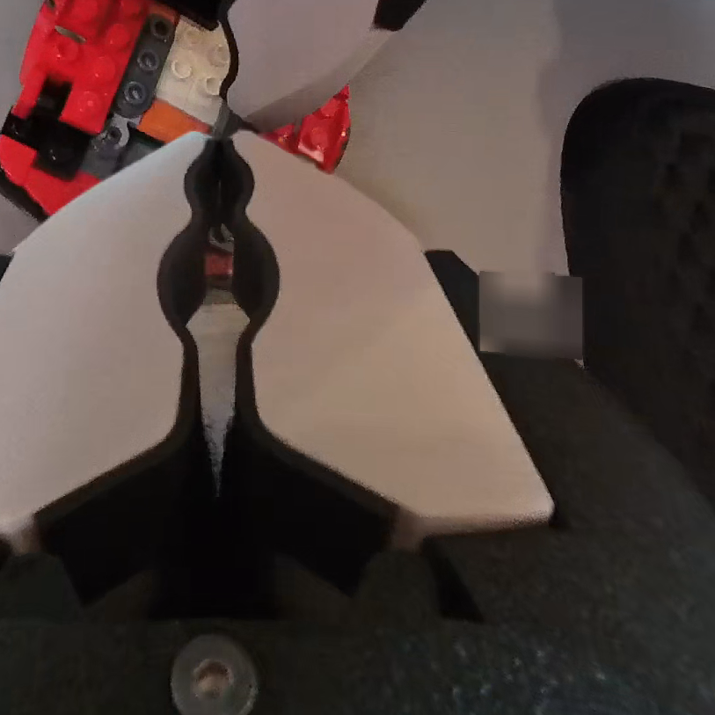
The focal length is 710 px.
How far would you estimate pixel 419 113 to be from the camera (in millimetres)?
201

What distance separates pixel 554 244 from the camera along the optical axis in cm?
23.3

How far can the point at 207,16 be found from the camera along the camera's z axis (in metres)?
0.14

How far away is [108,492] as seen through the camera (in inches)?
2.68

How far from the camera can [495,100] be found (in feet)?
0.72

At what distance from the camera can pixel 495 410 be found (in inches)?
3.20

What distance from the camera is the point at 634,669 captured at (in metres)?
0.07

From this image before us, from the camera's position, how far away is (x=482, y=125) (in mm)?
216
